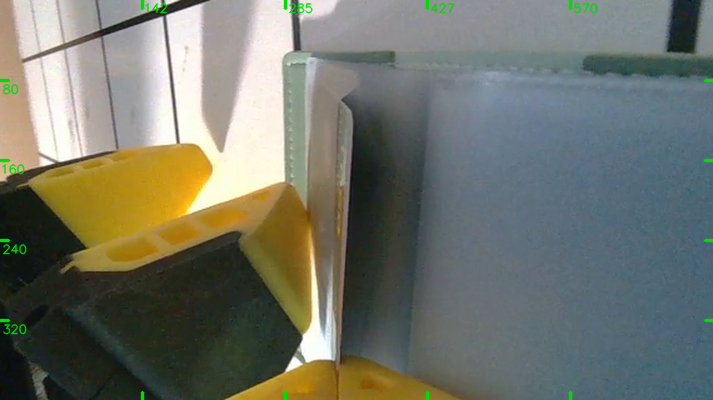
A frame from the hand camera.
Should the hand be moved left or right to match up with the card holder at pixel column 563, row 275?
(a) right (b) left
a
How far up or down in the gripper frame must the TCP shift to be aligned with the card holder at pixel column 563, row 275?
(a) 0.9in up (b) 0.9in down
a
